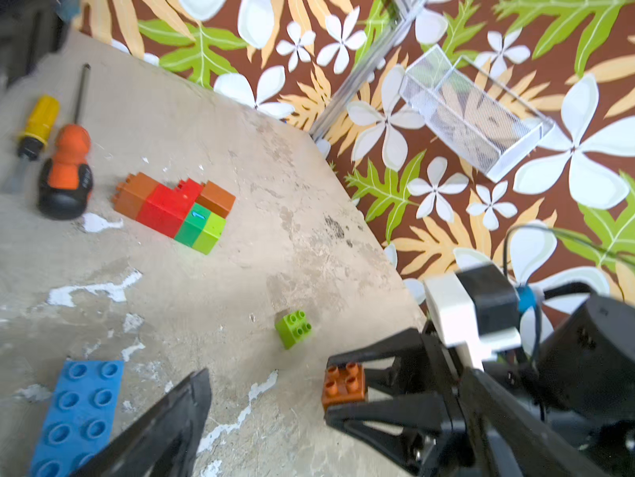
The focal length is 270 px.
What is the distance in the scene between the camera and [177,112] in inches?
17.61

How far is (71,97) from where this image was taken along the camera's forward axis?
33.3 centimetres

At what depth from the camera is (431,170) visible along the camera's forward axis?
65.4cm

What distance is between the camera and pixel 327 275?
17.74 inches

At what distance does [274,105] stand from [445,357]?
2.301 ft

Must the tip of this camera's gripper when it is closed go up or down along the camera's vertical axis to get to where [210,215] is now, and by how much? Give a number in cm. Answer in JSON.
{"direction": "up", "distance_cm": 7.4}

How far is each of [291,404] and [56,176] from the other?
28.3 cm

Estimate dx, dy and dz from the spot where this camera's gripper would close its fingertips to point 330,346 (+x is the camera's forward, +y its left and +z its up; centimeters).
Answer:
(26.8, -1.0, -8.7)

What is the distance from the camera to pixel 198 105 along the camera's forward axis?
1.639 ft

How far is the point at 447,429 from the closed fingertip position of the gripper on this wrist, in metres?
0.115

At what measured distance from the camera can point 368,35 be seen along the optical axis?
2.259ft

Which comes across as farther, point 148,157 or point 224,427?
point 148,157

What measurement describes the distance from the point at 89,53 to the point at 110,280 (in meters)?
0.340

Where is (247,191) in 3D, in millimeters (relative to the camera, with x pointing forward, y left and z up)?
(443, 112, 72)

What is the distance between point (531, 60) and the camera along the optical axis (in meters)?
0.513

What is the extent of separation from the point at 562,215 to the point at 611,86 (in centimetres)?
22.7

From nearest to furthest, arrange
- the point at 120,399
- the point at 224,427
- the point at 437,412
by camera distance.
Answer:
the point at 437,412 < the point at 120,399 < the point at 224,427

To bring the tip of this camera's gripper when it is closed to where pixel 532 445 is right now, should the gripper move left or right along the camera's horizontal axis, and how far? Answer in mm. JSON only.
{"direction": "right", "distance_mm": 44}

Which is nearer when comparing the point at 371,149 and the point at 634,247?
the point at 634,247

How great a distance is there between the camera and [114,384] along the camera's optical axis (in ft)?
0.645

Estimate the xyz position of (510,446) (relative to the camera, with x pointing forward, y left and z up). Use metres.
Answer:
(0.071, -0.054, -0.054)

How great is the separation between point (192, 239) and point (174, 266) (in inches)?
1.28

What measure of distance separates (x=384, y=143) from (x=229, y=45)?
0.427m

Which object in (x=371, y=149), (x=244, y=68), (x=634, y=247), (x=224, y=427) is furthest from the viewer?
(x=371, y=149)

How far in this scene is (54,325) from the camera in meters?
0.209

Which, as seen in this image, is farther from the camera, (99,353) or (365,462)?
(365,462)

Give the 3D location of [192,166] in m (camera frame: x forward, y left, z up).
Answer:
(0.395, 0.175, 0.096)
